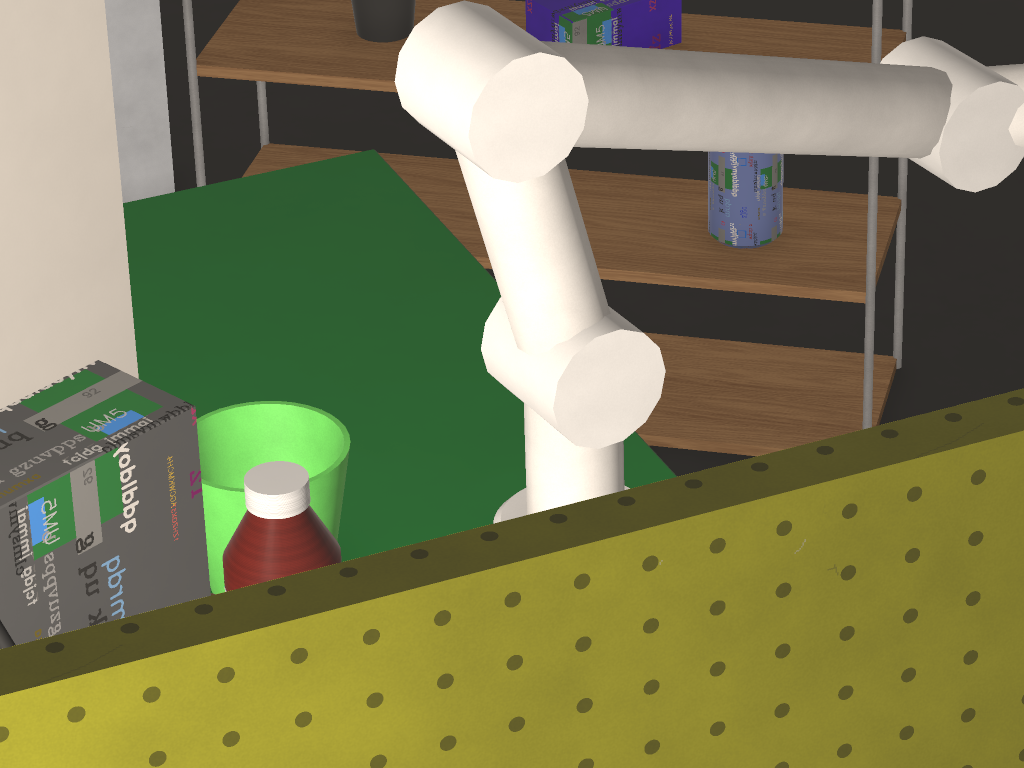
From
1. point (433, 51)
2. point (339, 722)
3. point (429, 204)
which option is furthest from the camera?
point (429, 204)

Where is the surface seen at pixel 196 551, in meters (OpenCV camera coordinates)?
(-0.143, 0.076, 1.655)

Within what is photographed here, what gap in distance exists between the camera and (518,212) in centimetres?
171.5

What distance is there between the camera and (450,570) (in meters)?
0.956

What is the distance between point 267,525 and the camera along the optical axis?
1.683 meters

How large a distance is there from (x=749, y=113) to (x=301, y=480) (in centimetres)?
30.9

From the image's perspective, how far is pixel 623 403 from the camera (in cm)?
178.1

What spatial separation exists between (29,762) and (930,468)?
0.849 feet

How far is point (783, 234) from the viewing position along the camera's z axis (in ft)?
11.860

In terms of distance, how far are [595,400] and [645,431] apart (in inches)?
74.20

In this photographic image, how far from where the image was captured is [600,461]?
5.916 ft

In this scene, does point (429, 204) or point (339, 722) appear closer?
point (339, 722)

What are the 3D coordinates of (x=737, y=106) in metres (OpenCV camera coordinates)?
(0.111, -0.137, 1.808)

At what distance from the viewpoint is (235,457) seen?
1864 mm

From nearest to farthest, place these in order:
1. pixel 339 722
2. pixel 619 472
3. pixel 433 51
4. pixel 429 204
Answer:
pixel 339 722, pixel 433 51, pixel 619 472, pixel 429 204

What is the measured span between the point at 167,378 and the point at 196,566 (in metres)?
0.399

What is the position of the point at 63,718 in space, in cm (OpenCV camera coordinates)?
(-11.3, 8.4, 92.3)

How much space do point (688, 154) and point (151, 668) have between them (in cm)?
331.3

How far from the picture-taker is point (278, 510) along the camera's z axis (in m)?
1.678

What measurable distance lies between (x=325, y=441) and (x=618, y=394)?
0.165 m

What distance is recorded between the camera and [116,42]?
4.037 meters

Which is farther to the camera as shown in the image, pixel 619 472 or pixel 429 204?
pixel 429 204
